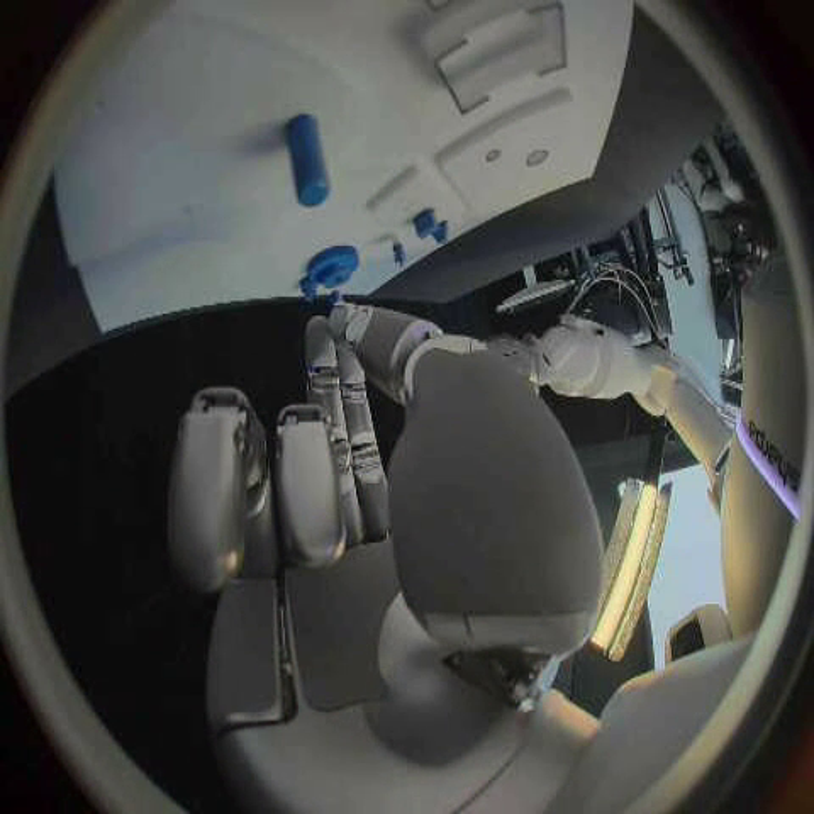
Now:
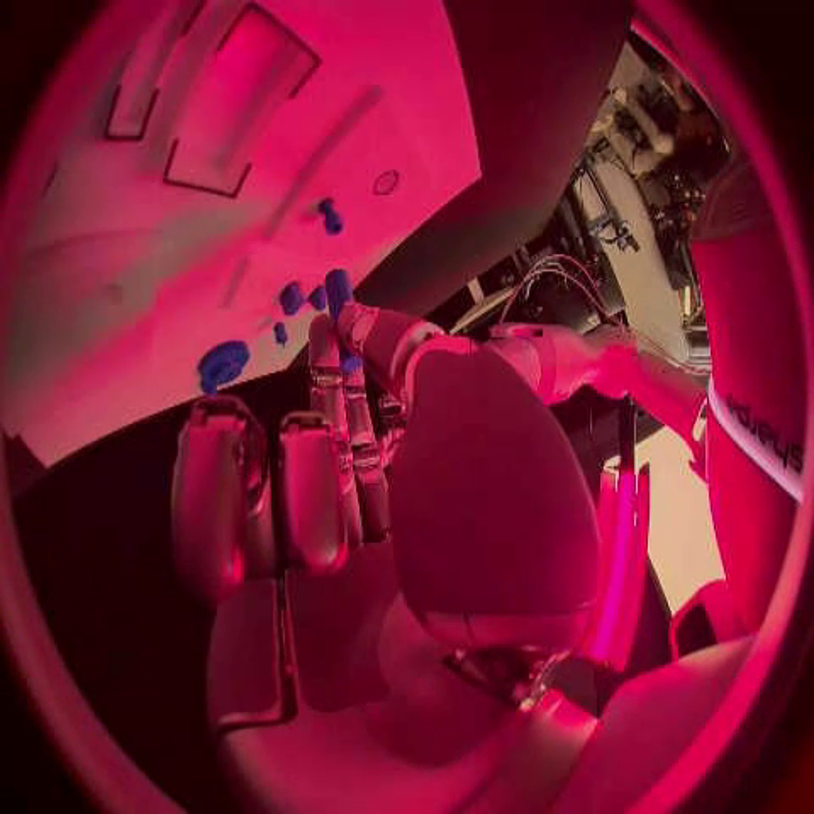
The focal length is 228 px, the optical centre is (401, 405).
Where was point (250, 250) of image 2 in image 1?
[419, 163]
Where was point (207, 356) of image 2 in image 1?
[321, 255]
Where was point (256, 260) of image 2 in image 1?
[418, 175]
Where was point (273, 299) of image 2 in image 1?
[410, 217]
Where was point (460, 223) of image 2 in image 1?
[558, 208]
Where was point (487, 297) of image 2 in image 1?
[539, 284]
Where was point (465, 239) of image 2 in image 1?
[554, 224]
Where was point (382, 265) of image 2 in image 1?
[489, 223]
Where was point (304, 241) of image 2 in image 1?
[460, 177]
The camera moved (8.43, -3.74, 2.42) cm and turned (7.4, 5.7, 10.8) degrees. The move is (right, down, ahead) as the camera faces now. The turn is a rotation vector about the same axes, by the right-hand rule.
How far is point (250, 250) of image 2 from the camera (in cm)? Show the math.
Same point in image 1: (419, 163)
Lens distortion: too large to triangulate
Estimated depth ≈ 13.1 cm
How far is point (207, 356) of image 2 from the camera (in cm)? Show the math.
Same point in image 1: (321, 255)
Lens distortion: too large to triangulate
Estimated depth ≈ 19.0 cm
